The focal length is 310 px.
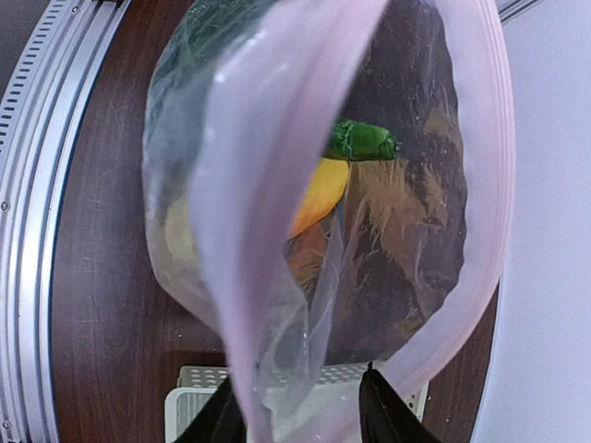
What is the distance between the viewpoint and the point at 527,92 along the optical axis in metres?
0.504

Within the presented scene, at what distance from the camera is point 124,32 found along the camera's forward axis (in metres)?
0.313

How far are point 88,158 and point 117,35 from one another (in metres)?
0.170

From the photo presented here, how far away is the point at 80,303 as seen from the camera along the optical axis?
10.81 inches

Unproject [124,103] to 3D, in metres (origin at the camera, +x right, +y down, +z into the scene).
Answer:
(-0.206, -0.135, 0.310)

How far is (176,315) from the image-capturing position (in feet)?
1.028

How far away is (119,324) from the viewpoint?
0.289 meters

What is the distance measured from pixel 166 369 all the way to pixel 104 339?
0.254 ft

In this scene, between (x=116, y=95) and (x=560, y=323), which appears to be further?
(x=560, y=323)

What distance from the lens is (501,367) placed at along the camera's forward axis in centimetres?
48.3

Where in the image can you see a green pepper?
(363, 142)

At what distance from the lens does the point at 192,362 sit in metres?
0.312

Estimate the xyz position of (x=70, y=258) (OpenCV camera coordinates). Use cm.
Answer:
(-24.9, 4.3, 27.5)

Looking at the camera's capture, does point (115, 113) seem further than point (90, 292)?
Yes

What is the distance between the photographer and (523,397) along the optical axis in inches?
16.48

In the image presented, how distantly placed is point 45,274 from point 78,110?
0.627 ft

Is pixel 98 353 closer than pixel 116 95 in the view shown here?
Yes

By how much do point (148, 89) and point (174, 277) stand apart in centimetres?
22.3

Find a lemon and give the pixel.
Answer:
(319, 190)
